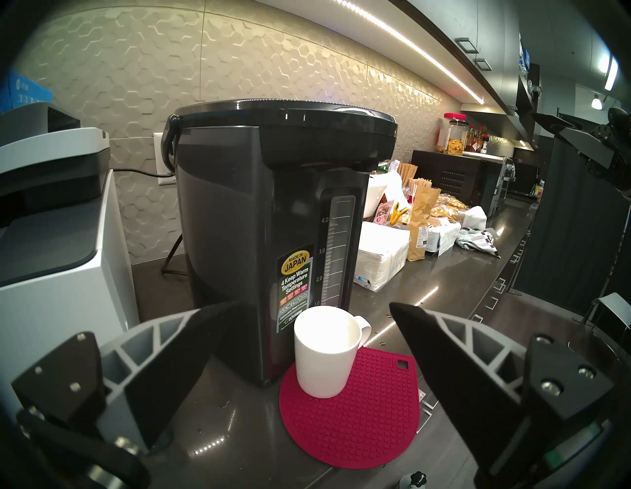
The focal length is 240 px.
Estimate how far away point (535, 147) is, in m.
1.959
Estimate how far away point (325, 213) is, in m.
0.265
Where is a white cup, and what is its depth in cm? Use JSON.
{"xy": [324, 355], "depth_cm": 24.8}
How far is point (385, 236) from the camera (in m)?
0.586
